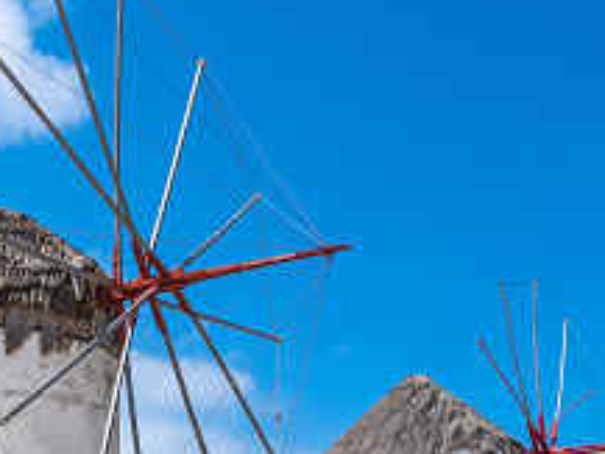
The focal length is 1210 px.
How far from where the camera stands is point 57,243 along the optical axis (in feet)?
82.5

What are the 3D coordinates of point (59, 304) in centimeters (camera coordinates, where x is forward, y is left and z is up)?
(2309, 465, -151)

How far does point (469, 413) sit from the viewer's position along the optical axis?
35191 millimetres

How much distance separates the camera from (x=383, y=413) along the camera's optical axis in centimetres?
3591

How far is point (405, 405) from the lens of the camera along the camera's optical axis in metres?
35.7

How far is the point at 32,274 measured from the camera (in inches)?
911

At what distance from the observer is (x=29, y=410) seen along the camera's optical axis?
889 inches

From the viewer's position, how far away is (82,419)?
2338 cm

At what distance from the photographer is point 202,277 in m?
21.9

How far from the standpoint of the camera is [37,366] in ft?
74.6

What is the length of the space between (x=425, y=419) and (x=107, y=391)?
1329 centimetres

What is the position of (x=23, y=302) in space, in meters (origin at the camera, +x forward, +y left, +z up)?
(22.79, 5.28, -1.43)

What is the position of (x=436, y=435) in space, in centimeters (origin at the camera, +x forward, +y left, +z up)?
(3435, -382, -598)
